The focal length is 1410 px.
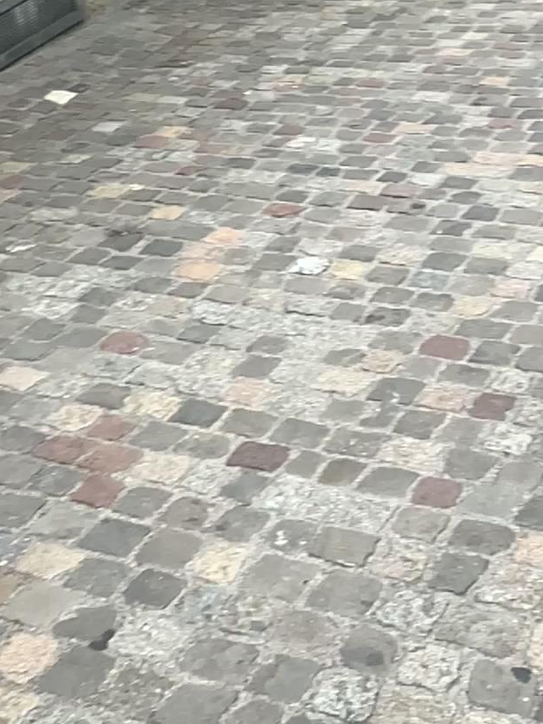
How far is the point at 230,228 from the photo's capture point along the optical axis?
3.49m

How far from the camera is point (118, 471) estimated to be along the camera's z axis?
2545 millimetres

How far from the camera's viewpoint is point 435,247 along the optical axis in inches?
129

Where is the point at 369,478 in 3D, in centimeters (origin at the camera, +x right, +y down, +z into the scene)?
(17, 20, 246)

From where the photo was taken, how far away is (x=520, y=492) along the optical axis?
239 cm

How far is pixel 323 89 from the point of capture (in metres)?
4.45

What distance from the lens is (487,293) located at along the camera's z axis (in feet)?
10.0

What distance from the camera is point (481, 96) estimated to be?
429cm

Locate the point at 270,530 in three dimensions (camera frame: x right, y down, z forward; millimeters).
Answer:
(-2, 278, 2348)

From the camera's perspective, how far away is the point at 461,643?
2064mm

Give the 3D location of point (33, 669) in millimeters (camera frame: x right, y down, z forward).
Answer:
(-349, 449, 2092)

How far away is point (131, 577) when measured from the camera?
2271mm
